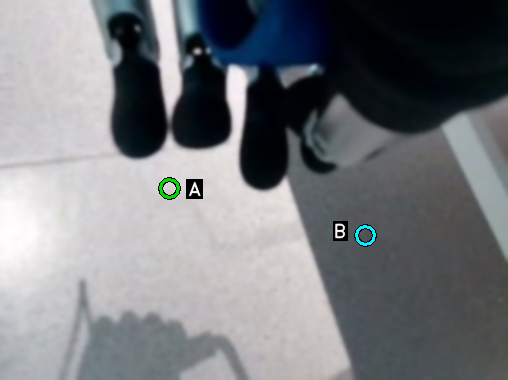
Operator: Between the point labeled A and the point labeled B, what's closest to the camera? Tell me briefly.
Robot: The point labeled A, it seems.
